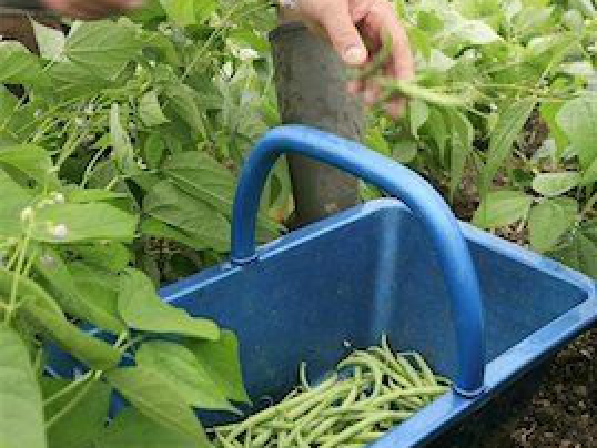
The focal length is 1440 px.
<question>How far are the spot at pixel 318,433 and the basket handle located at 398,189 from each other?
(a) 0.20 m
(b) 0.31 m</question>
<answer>(b) 0.31 m</answer>
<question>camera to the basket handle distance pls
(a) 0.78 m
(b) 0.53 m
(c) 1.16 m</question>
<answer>(c) 1.16 m</answer>
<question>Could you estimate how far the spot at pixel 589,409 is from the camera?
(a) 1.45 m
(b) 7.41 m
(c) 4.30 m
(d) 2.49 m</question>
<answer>(a) 1.45 m</answer>
